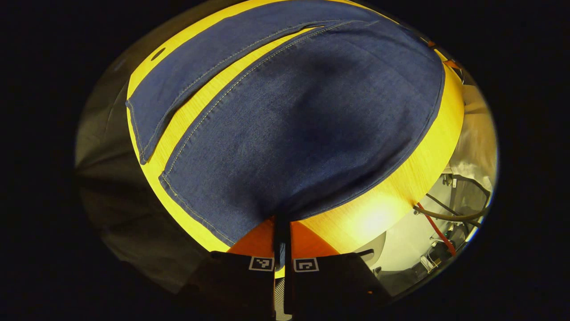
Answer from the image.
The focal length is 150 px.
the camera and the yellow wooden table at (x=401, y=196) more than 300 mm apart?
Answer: No.
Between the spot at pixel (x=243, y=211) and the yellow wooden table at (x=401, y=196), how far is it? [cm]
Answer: 19
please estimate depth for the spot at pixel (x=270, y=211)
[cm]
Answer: 14
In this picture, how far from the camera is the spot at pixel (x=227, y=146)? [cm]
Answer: 13
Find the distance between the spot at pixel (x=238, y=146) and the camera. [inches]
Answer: 5
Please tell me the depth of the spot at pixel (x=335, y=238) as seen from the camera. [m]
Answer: 0.14
